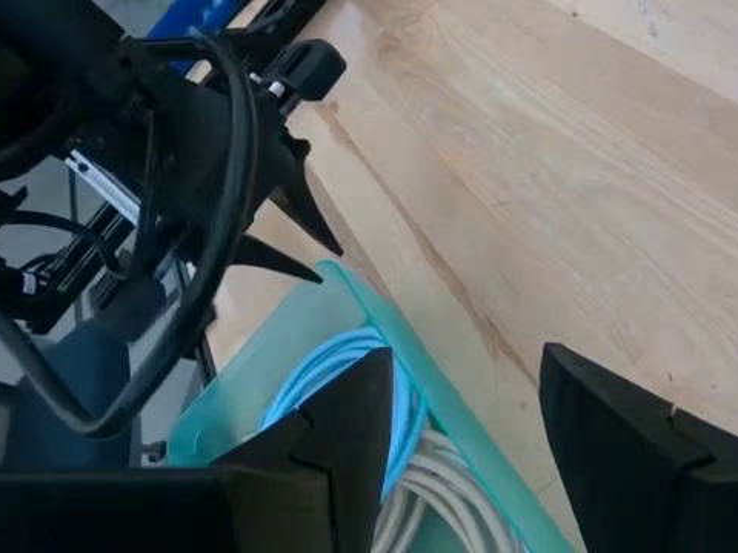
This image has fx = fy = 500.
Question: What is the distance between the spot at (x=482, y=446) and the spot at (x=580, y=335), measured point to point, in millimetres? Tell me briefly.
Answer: The distance is about 84 millimetres.

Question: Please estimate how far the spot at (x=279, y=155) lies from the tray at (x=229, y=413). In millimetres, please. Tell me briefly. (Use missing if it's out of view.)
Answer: I'd say 241 millimetres.

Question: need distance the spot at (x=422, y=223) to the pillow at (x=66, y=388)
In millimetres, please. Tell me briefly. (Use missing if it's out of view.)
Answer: missing

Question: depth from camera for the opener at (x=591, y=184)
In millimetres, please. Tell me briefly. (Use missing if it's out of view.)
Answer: missing

